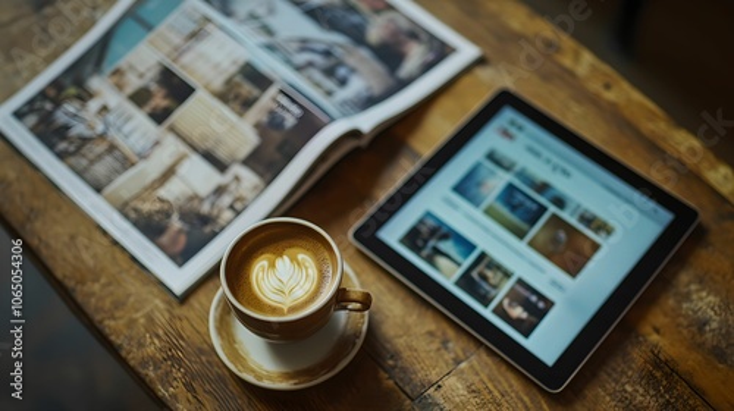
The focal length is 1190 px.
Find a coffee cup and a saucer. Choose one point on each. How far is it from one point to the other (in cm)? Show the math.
Coffee cup: pixel (286, 279), depth ≈ 91.4 cm
Saucer: pixel (288, 354), depth ≈ 93.6 cm
Gap in the image plane ≈ 6.0 cm
Depth gap = 93.6 - 91.4 = 2.2 cm
Straight-line distance = sqrt(gap in the image plane^2 + depth gap^2) = sqrt(6.0^2 + 2.2^2) = 6.4 cm
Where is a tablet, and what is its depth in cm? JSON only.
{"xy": [526, 235], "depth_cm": 99.9}
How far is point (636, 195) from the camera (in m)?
1.009
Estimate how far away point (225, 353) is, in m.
0.942
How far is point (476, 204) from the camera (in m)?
1.013
